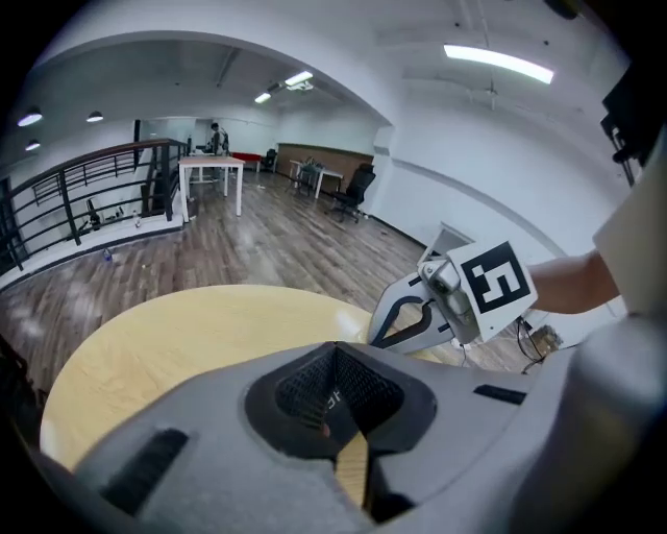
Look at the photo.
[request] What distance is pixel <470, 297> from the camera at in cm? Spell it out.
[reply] Twelve centimetres
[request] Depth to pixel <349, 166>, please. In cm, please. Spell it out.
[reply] Three hundred fifty-eight centimetres
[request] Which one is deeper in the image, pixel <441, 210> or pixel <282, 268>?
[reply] Pixel <441, 210>
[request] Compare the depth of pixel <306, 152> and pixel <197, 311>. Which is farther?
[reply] Pixel <306, 152>
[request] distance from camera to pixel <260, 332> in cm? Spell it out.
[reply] Eighteen centimetres
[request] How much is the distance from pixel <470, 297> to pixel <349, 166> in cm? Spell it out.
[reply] Four hundred thirty-one centimetres
